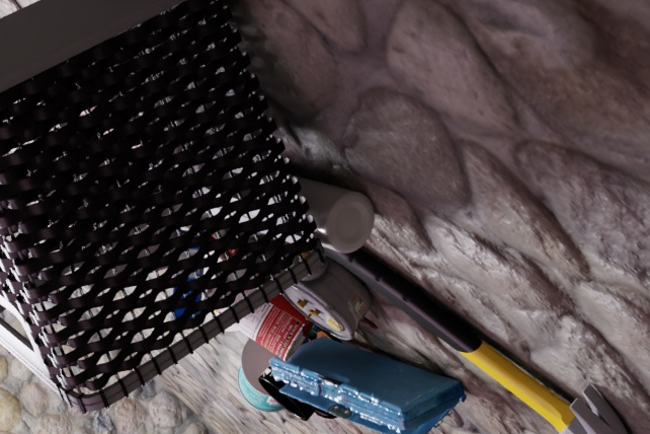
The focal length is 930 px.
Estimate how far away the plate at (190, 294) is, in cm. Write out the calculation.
Edges: (188, 225), (184, 318)
Physical span ≈ 12.2 cm
Apparent span = √((188 − 184)² + (318 − 225)²) = 93 px
Distance = focal length × physical span / apparent span = 930 × 12.2 / 93 = 122.0 cm
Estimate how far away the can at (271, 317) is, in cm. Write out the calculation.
Edges: (238, 331), (314, 256)
Physical span ≈ 12.4 cm
Apparent span = √((314 − 238)² + (331 − 256)²) = 107 px
Distance = focal length × physical span / apparent span = 930 × 12.4 / 107 = 107.8 cm
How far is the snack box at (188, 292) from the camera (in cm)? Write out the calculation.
Edges: (188, 226), (185, 318)
Physical span ≈ 10.5 cm
Apparent span = √((188 − 185)² + (318 − 226)²) = 92 px
Distance = focal length × physical span / apparent span = 930 × 10.5 / 92 = 106.1 cm
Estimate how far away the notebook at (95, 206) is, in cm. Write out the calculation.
Edges: (24, 220), (194, 221)
Physical span ≈ 21.4 cm
Apparent span = √((194 − 24)² + (221 − 220)²) = 170 px
Distance = focal length × physical span / apparent span = 930 × 21.4 / 170 = 117.1 cm
